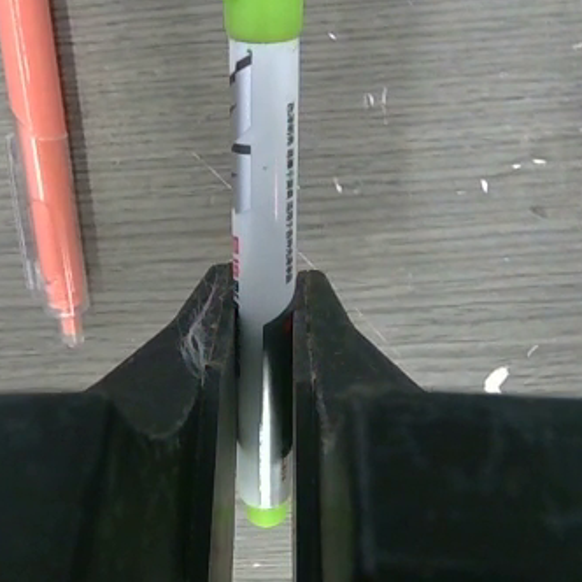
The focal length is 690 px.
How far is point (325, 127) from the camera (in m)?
0.159
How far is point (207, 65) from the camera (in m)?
0.155
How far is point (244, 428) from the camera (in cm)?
11.8
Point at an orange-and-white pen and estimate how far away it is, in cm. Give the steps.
Pixel: (28, 90)
Endpoints: (4, 61), (54, 54)
Size in the image = √((54 - 4)² + (61 - 54)²) = 50 px
Actual size ≈ 1.1 cm
Distance = focal length · actual size / size in the image = 690 · 1.1 / 50 = 15.2 cm
